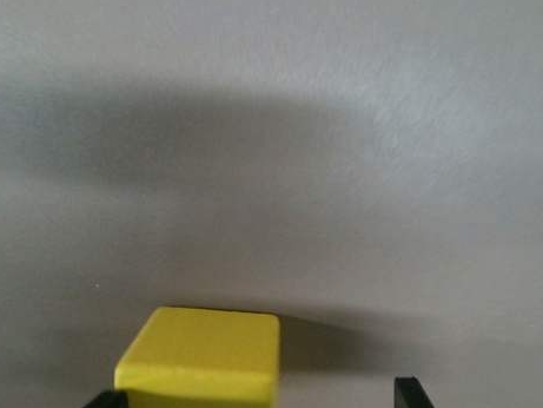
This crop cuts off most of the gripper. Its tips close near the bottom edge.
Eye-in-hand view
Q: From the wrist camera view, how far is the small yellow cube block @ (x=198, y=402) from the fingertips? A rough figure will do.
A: 3 cm
